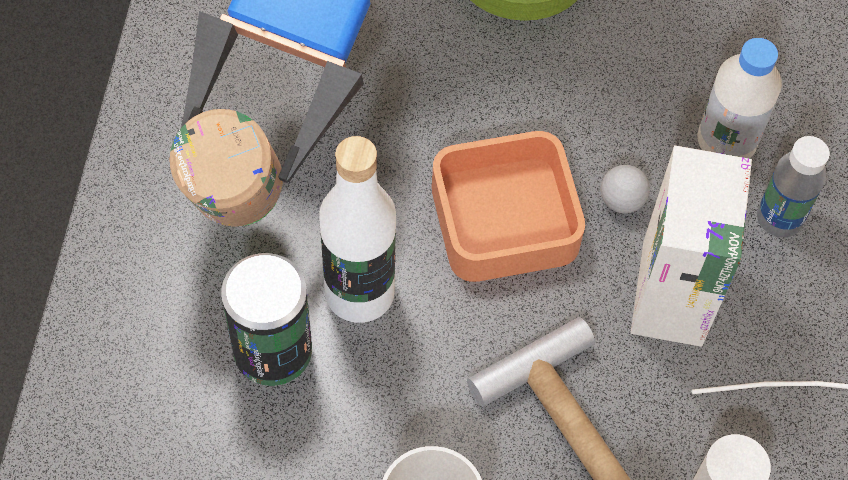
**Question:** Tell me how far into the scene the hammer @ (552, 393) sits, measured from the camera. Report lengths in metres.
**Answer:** 1.29 m

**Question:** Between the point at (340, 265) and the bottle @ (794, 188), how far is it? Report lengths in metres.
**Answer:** 0.39 m

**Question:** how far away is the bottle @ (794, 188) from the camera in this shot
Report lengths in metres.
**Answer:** 1.32 m

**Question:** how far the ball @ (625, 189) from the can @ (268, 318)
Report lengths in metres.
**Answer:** 0.35 m

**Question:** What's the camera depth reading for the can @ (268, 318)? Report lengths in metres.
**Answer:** 1.21 m

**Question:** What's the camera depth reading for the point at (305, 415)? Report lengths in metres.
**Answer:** 1.30 m

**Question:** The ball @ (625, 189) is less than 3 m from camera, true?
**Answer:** yes

